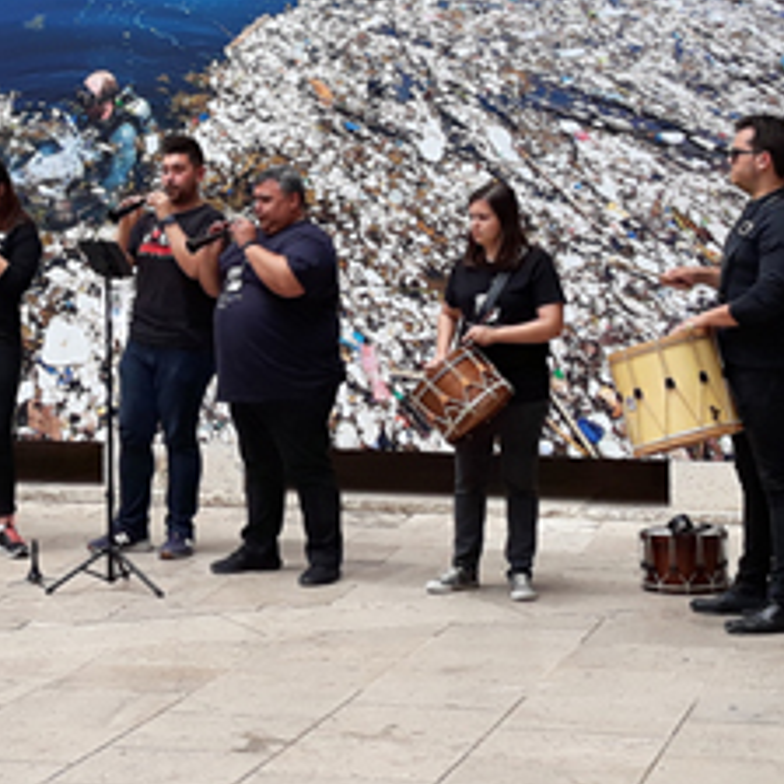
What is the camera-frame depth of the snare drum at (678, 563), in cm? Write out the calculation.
Opposite edges: (640, 559), (728, 559)
True span parallel to the image plane ≈ 32.3 cm
Span in pixels = 728 - 640 = 88 px
Focal length ≈ 2350 px
Distance = focal length × true span / span in pixels = 2350 × 32.3 / 88 = 862.6 cm
